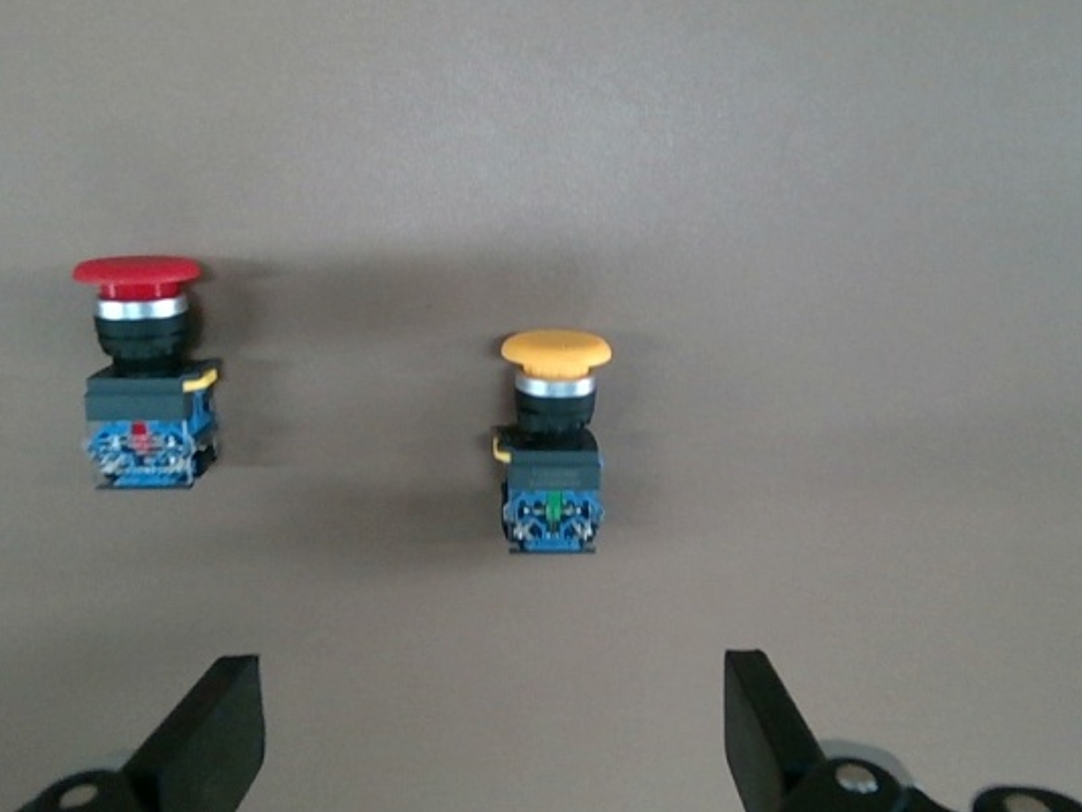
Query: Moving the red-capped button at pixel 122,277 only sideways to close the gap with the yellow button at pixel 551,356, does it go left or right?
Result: Right.
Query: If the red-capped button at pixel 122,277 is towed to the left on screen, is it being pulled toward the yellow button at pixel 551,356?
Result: No.
